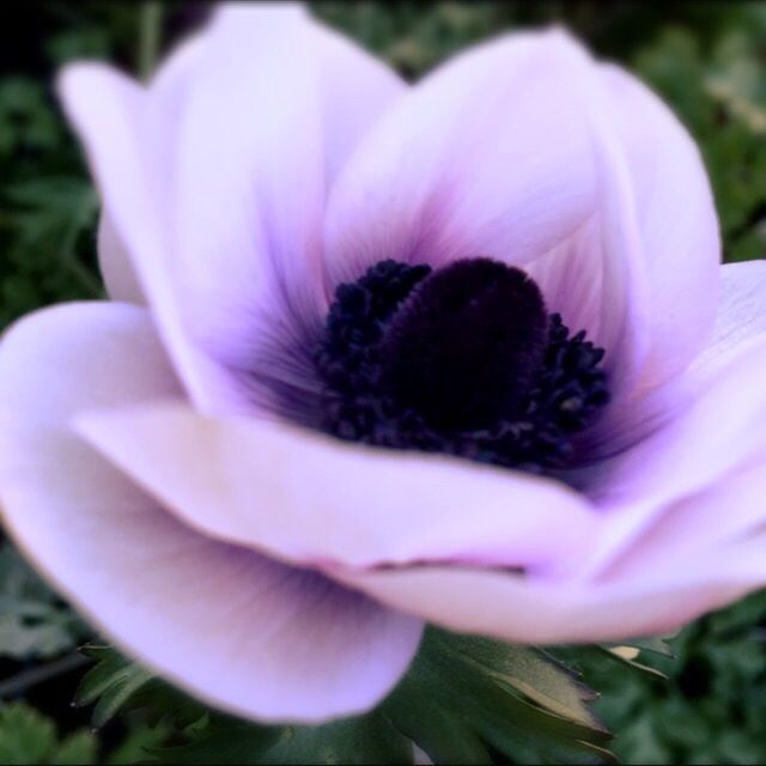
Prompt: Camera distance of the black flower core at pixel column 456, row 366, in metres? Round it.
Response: About 0.14 metres.

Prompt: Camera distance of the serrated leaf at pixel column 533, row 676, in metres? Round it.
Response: About 0.15 metres.

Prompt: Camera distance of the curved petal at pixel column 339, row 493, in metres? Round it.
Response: About 0.12 metres.

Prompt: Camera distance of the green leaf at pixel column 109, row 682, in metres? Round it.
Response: About 0.16 metres.

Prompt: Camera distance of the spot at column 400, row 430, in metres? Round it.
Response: About 0.15 metres.

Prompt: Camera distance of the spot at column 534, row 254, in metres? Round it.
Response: About 0.16 metres.

